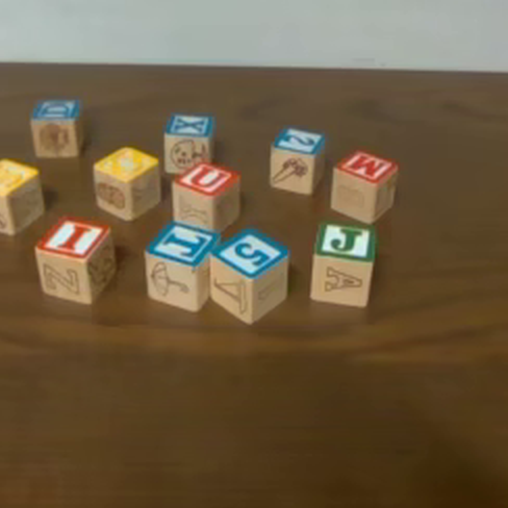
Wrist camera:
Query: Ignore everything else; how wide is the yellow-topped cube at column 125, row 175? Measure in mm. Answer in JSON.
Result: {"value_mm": 39}
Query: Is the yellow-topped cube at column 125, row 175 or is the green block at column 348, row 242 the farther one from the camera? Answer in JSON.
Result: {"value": "yellow-topped cube"}
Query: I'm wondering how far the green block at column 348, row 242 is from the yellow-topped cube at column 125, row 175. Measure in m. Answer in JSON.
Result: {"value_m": 0.139}
